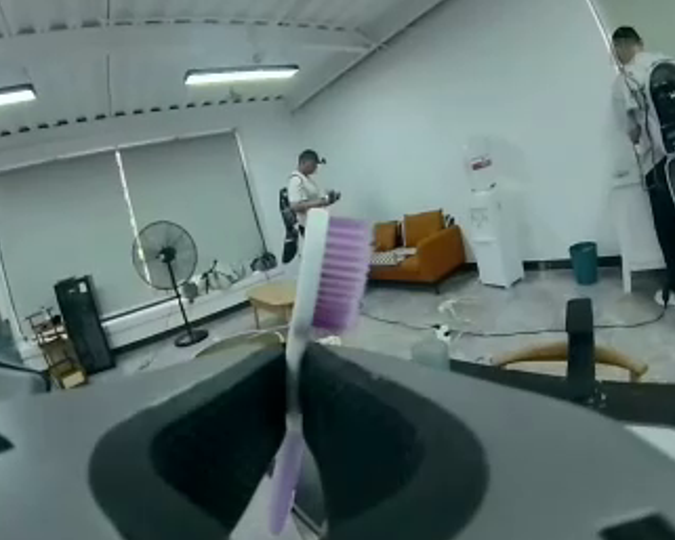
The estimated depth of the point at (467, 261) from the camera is 332.6 centimeters.
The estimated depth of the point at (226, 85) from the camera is 324.9 centimeters.
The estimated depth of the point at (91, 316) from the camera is 281.1 centimeters.
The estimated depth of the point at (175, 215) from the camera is 375.7 centimeters.
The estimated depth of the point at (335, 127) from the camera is 403.0 centimeters.
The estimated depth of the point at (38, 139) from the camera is 253.7 centimeters.
